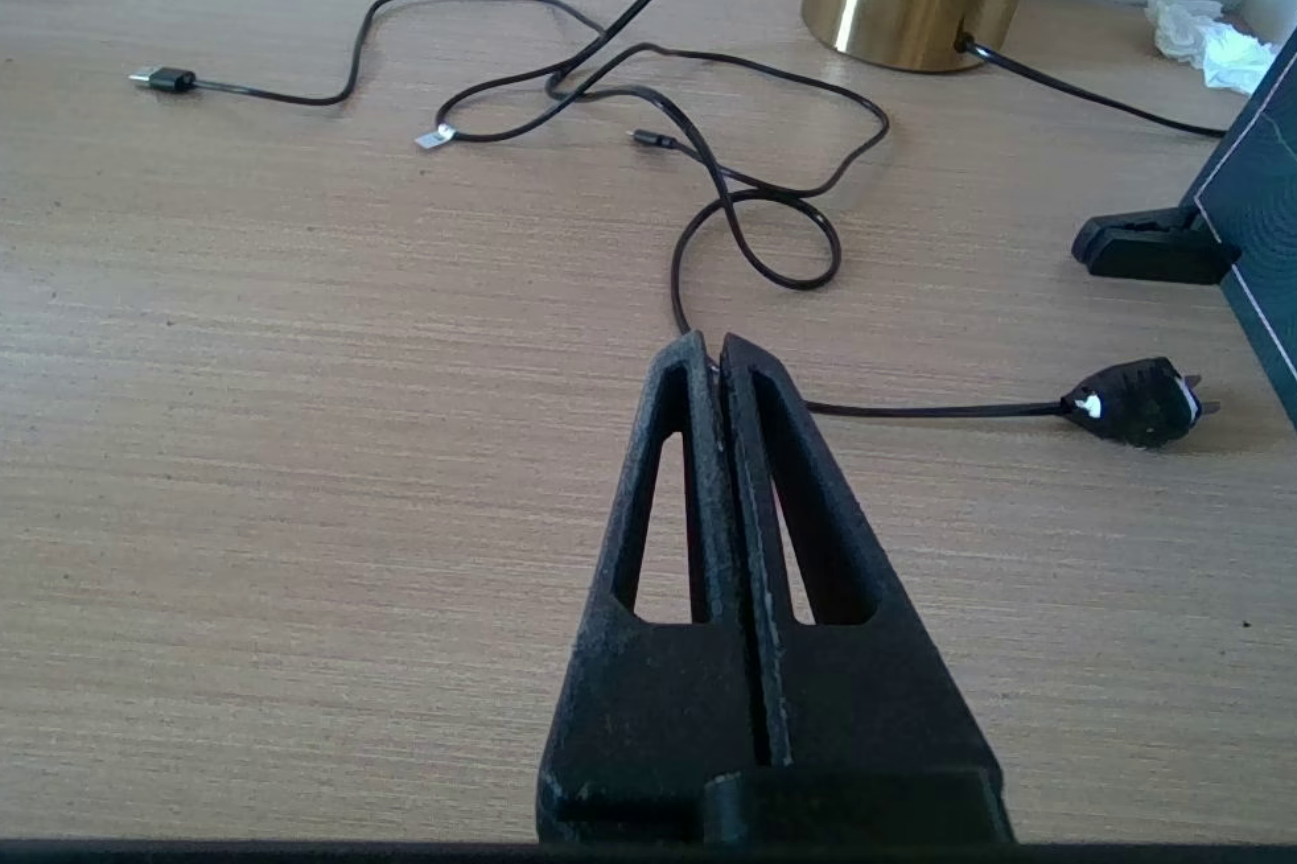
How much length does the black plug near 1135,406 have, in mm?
That's around 49 mm.
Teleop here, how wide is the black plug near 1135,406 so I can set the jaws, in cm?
Somewhere near 3.4 cm.
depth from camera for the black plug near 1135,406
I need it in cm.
I'd say 32.4 cm.
